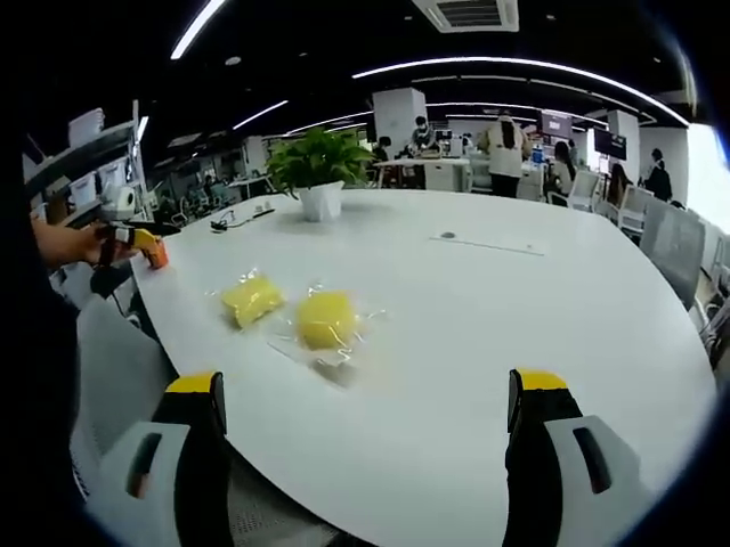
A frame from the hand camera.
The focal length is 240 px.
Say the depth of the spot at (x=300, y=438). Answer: 19 cm
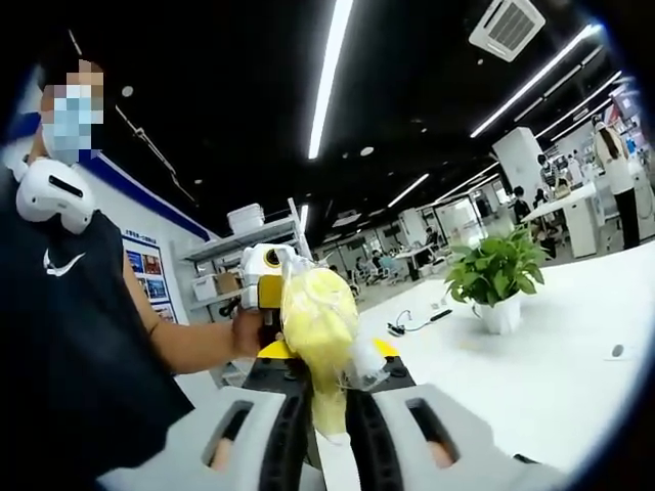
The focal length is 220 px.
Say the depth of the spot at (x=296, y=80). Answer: 164 cm
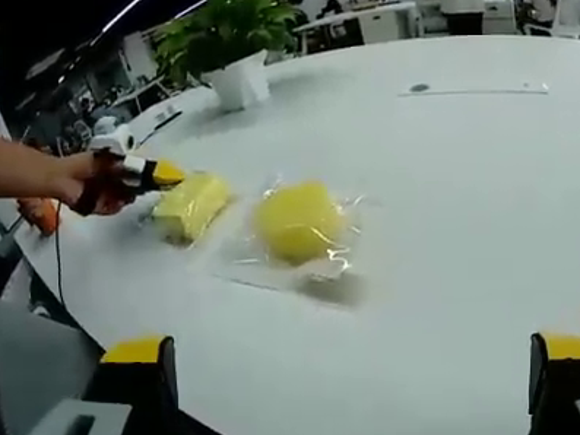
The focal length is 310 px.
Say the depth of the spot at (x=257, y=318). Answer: 26 cm
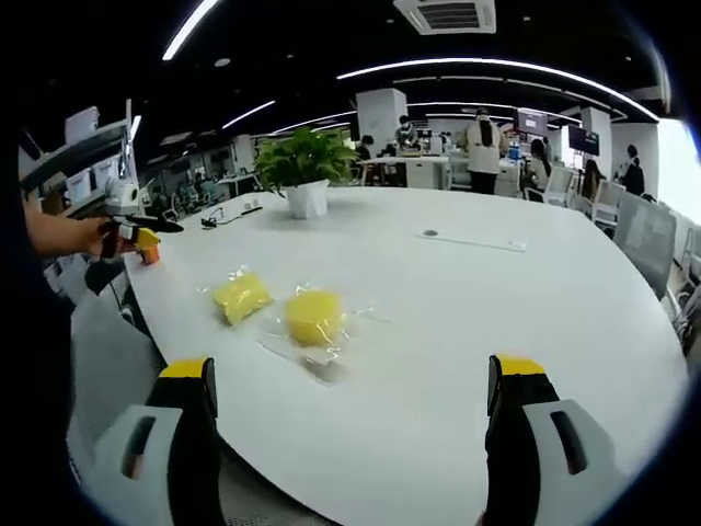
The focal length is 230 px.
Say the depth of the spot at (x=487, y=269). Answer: 40 cm
